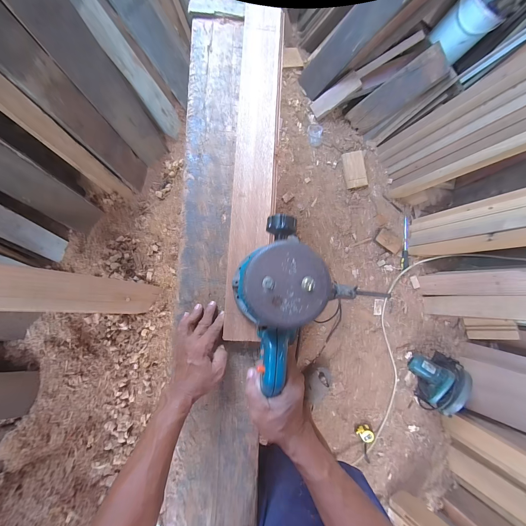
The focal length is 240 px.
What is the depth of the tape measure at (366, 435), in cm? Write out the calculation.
Edge pixels: (358, 425), (372, 442)
Real size ≈ 10.3 cm
Size in the image = sqrt((372 - 358)^2 + (442 - 425)^2) = 22 px
Distance from the camera = focal length * real size / size in the image = 240 * 10.3 / 22 = 112.4 cm
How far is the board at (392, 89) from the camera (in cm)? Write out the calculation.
Edge pixels: (352, 127), (445, 56)
Real size ≈ 51.4 cm
Size in the image = sqrt((445 - 352)^2 + (127 - 56)^2) = 117 px
Distance from the camera = focal length * real size / size in the image = 240 * 51.4 / 117 = 105.4 cm
